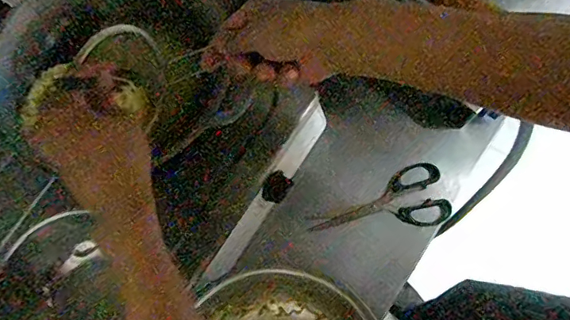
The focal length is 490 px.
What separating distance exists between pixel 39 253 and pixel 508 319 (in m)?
0.592

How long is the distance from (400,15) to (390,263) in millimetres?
362

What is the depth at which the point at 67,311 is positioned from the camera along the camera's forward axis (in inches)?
22.87

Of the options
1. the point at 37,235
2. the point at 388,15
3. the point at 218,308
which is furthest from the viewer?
the point at 388,15

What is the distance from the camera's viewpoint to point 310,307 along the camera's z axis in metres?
0.651

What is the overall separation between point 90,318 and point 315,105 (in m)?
0.400

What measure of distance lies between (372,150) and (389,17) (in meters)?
0.202

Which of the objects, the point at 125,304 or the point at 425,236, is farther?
the point at 425,236

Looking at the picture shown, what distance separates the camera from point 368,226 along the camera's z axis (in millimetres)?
694

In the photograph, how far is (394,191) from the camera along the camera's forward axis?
27.52 inches

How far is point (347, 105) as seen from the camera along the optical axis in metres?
0.695

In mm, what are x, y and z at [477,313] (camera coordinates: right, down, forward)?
(256, 204, 647)

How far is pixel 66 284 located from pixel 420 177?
1.602 feet

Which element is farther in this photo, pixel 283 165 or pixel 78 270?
pixel 283 165

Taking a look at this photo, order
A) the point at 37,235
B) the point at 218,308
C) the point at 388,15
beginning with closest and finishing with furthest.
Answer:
the point at 37,235
the point at 218,308
the point at 388,15

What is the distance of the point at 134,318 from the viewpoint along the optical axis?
615 mm

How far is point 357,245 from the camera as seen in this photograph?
68.7 centimetres

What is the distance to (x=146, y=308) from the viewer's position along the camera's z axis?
0.625 metres

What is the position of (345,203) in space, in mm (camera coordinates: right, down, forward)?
(86, 61, 691)

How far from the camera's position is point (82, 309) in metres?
0.590

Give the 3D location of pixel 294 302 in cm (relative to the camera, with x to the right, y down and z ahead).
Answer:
(1.3, 19.1, 65.1)

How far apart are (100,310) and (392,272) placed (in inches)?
15.22
